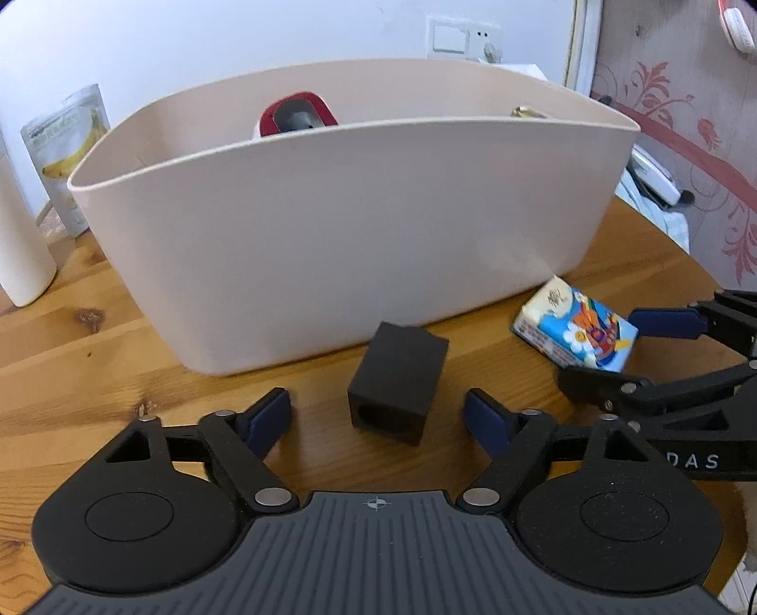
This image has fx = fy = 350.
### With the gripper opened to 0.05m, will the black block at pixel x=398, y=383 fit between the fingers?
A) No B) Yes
B

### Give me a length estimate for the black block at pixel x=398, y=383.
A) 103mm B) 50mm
B

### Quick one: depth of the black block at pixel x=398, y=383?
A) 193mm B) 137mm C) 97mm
B

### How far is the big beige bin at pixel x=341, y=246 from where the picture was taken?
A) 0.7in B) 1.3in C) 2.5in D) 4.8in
D

